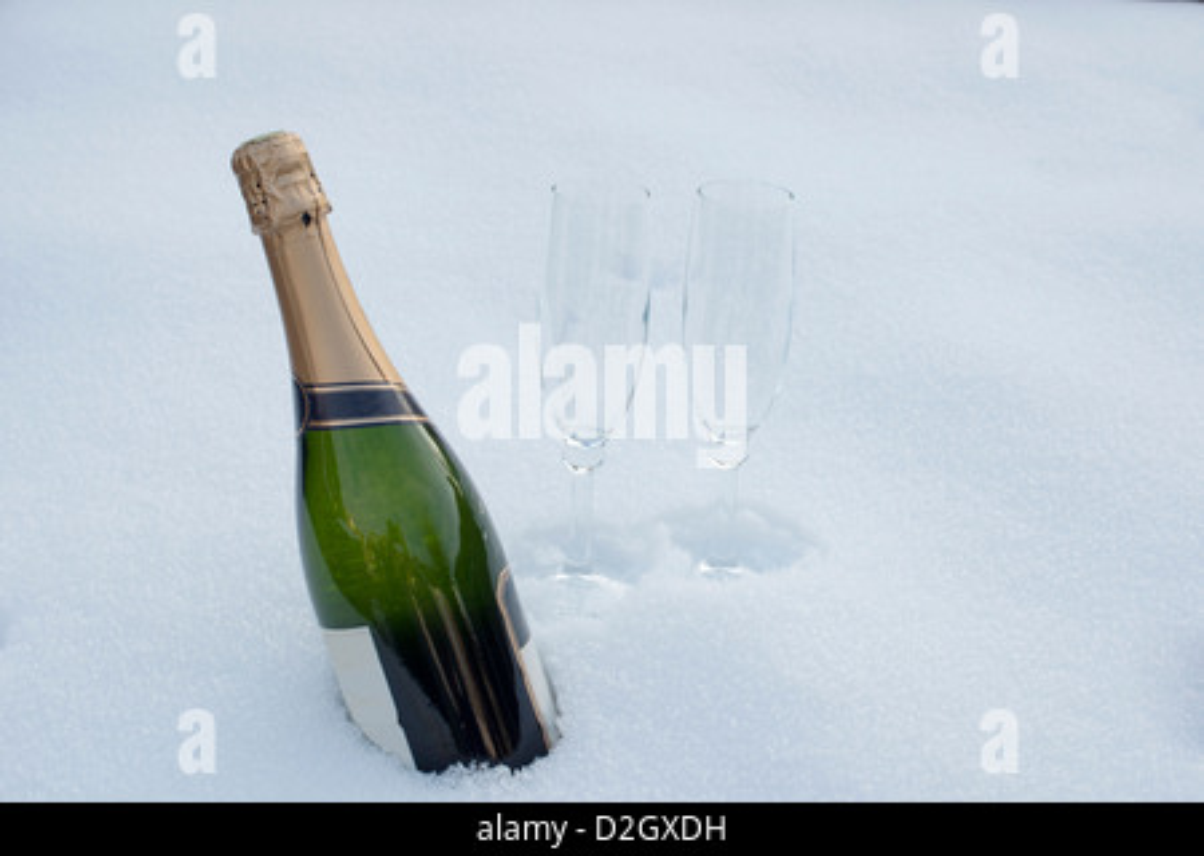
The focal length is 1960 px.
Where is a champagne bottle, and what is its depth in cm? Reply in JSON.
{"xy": [391, 512], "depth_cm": 88.0}
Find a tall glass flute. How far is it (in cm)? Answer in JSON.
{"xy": [587, 333], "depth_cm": 85.5}
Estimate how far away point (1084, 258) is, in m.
1.25
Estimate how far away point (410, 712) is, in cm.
82.0
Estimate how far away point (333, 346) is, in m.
0.83
